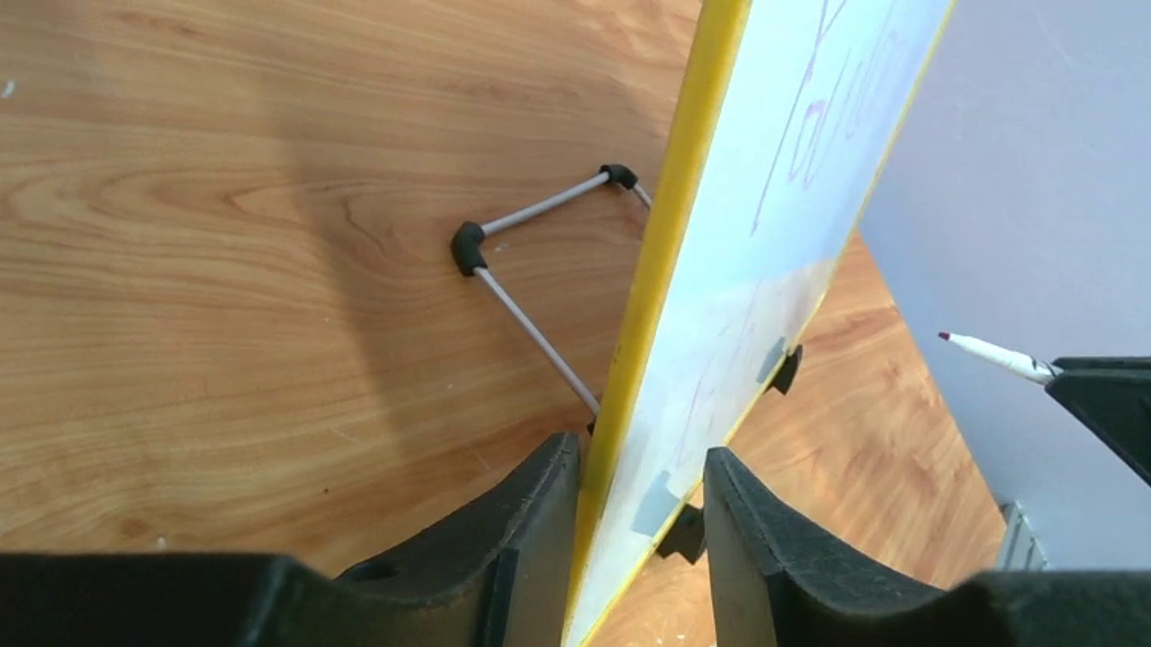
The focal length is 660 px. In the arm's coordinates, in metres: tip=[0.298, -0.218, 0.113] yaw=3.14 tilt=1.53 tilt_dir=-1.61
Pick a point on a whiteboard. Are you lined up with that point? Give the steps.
Whiteboard: pixel (777, 91)
Where the gripper would land if lowered straight down: (639, 455)
Error right in the picture ≈ -0.025 m, after correcting for the viewing angle (in raw pixels, the point is right of the landing spot)
Error up in the picture ≈ 0.043 m
Picture right, in the arm's axes = (cos(yaw), sin(yaw)) = (cos(3.14), sin(3.14)) = (-1.000, 0.002)
Picture up, in the arm's axes = (-sin(yaw), cos(yaw)) = (-0.002, -1.000)
Move = error right × picture right + error up × picture up = -0.025 × (-1.000, 0.002) + 0.043 × (-0.002, -1.000) = (0.025, -0.043) m
Goal = tip + move = (0.298, -0.218) + (0.025, -0.043) = (0.323, -0.261) m
Length of the move = √(0.025² + (-0.043)²) = 0.050 m
Lined up (within 0.02 m)? 0.050 ≥ 0.02, so no
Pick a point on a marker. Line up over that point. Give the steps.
Marker: pixel (1029, 367)
Where the gripper would land if lowered straight down: (639, 455)
Error right in the picture ≈ 0.203 m
Error up in the picture ≈ 0.111 m
Picture right, in the arm's axes = (cos(yaw), sin(yaw)) = (cos(3.14), sin(3.14)) = (-1.000, 0.002)
Picture up, in the arm's axes = (-sin(yaw), cos(yaw)) = (-0.002, -1.000)
Move = error right × picture right + error up × picture up = 0.203 × (-1.000, 0.002) + 0.111 × (-0.002, -1.000) = (-0.203, -0.111) m
Goal = tip + move = (0.298, -0.218) + (-0.203, -0.111) = (0.095, -0.329) m
Length of the move = √((-0.203)² + (-0.111)²) = 0.231 m
Lined up before moving (within 0.02 m)? 0.231 ≥ 0.02, so no
